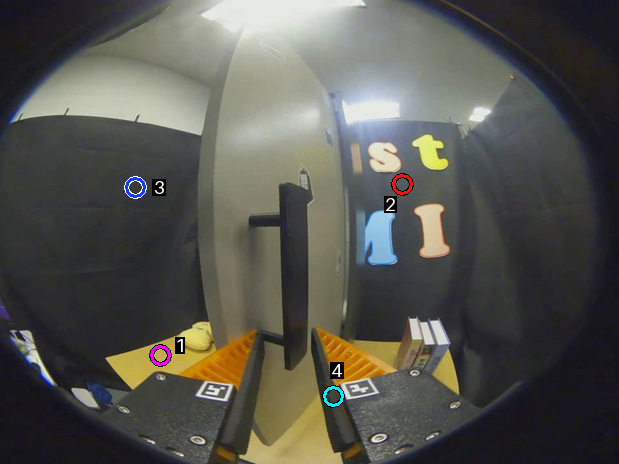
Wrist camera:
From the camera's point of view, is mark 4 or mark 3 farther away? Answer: mark 3
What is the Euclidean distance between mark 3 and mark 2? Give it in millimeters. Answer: 1377
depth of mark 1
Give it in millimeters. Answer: 518
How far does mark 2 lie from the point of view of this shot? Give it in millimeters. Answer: 963
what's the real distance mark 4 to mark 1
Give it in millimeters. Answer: 867
